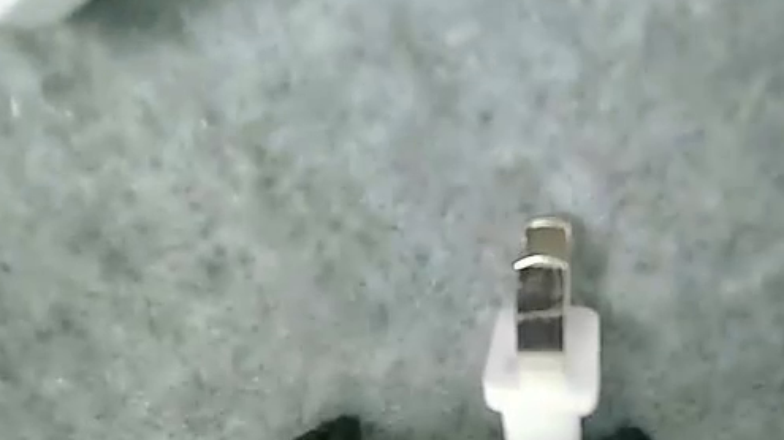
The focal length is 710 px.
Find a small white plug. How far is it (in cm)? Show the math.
Location: (540, 377)
Opposite edges: (483, 376), (595, 402)
Size in the image = sqrt((595 - 483)**2 + (402 - 376)**2) = 115 px
Physical size ~ 1.6 cm
Distance = focal length * physical size / size in the image = 710 * 1.6 / 115 = 9.9 cm
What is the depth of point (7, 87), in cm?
9.5
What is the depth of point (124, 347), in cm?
11.1
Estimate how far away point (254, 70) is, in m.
0.094
